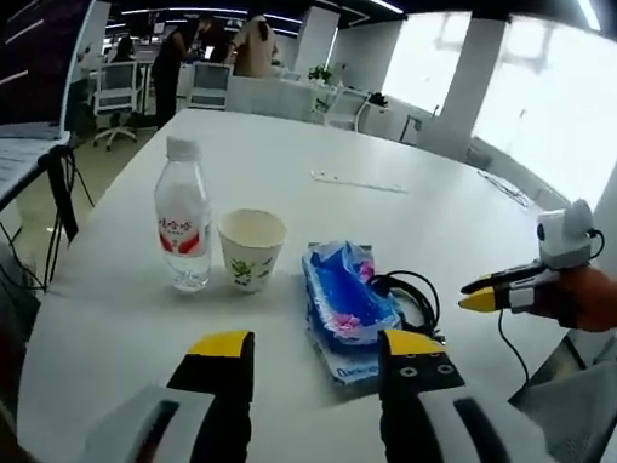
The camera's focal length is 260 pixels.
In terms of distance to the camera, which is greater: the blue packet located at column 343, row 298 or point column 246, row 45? Point column 246, row 45, I'd say.
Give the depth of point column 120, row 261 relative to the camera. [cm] I'd estimate 27.3 centimetres.
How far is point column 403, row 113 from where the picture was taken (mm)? 3381 millimetres or so.
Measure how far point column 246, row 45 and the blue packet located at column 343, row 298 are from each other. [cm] My estimate is 265.7 centimetres.
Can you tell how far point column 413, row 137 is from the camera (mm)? Looks like 3049 millimetres.
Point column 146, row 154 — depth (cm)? Approximately 51.9 centimetres.
